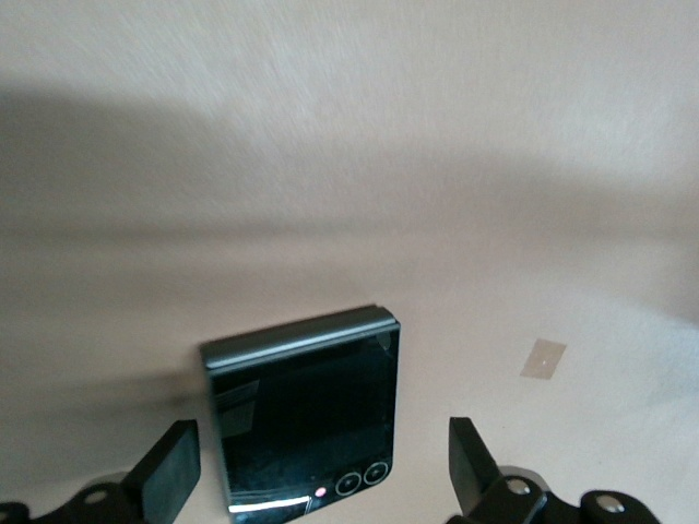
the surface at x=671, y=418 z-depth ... 0.36 m
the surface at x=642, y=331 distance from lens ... 0.28 m
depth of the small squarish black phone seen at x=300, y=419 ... 0.16 m
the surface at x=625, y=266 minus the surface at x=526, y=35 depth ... 0.08 m
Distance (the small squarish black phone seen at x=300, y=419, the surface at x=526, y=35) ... 0.17 m
